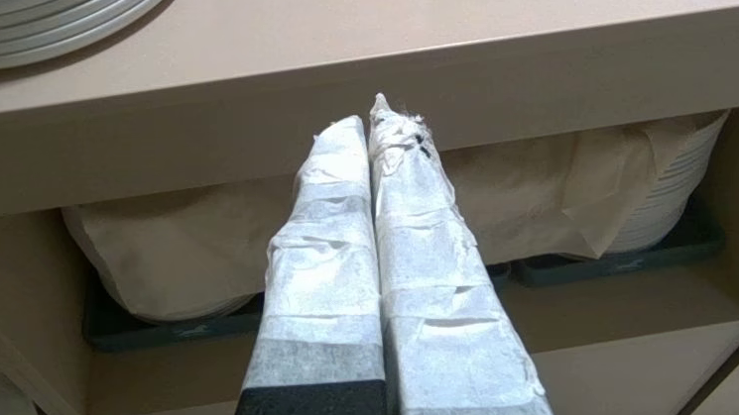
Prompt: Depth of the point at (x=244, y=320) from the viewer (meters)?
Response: 0.770 meters

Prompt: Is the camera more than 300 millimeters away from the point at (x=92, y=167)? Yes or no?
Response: yes

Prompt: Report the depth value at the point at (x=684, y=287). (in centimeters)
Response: 83.2 centimeters

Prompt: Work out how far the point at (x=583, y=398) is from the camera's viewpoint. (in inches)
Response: 36.4 inches

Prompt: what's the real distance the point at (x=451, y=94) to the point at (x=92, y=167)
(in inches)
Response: 9.4 inches

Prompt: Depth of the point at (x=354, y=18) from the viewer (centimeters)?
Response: 39.2 centimeters

